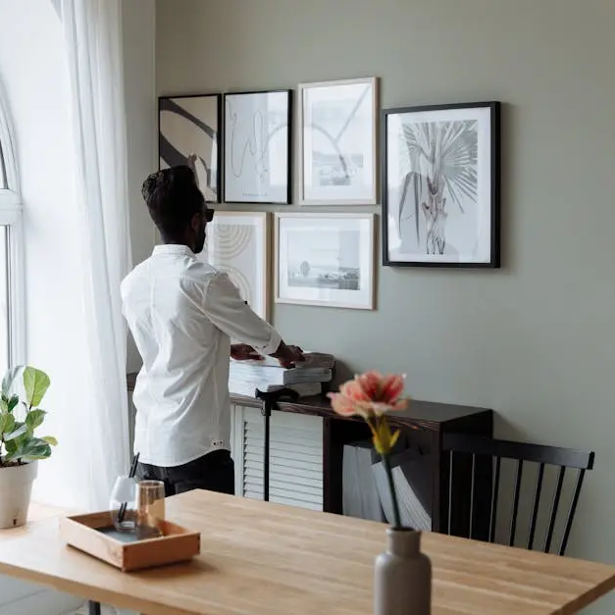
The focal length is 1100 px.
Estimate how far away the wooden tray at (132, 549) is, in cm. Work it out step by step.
Opposite edges: (59, 530), (199, 552)
True span ≈ 29.8 cm
Span in the image = √((199 − 59)² + (552 − 530)²) = 142 px
Distance from the camera = focal length × true span ÷ span in the image = 1100 × 29.8 ÷ 142 = 230.8 cm
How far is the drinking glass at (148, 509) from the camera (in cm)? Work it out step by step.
Opposite edges: (149, 480), (149, 538)
True span ≈ 12.7 cm
Span in the image = 538 − 480 = 58 px
Distance from the camera = focal length × true span ÷ span in the image = 1100 × 12.7 ÷ 58 = 240.9 cm
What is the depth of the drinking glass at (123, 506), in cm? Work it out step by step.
Opposite edges: (124, 474), (121, 530)
True span ≈ 12.2 cm
Span in the image = √((124 − 121)² + (530 − 474)²) = 56 px
Distance from the camera = focal length × true span ÷ span in the image = 1100 × 12.2 ÷ 56 = 239.6 cm
